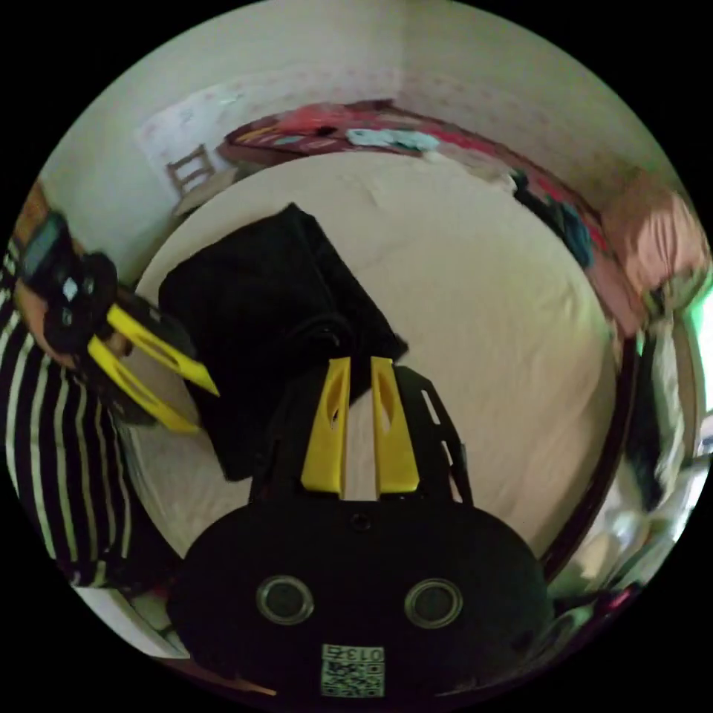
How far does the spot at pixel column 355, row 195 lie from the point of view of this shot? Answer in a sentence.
The camera sees the spot at pixel column 355, row 195 at a depth of 15.5 inches.
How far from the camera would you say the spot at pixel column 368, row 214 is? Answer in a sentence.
The range from the camera to the spot at pixel column 368, row 214 is 14.5 inches.
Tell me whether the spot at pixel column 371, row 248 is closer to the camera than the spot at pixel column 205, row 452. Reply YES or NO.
NO
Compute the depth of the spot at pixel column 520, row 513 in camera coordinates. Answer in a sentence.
The distance from the camera to the spot at pixel column 520, row 513 is 7.7 inches.
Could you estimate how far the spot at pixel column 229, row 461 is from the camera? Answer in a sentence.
Judging by eye, the spot at pixel column 229, row 461 is 9.0 inches from the camera.
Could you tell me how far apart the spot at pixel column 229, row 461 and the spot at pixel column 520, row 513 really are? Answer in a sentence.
The actual distance between the spot at pixel column 229, row 461 and the spot at pixel column 520, row 513 is close to 16.4 inches.
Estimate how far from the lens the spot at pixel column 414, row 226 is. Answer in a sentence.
The z-distance from the camera to the spot at pixel column 414, row 226 is 14.0 inches.
